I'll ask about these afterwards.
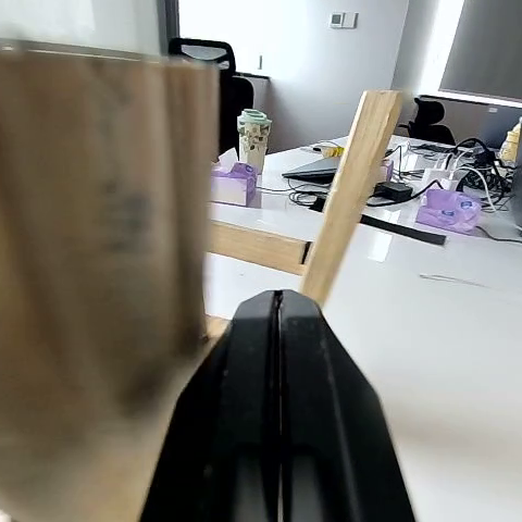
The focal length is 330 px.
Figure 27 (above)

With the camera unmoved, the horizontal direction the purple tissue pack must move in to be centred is left.
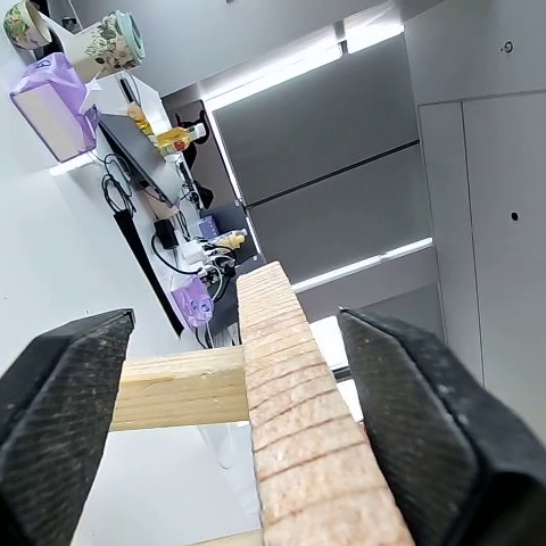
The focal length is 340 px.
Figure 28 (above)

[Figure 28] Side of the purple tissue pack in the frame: left.
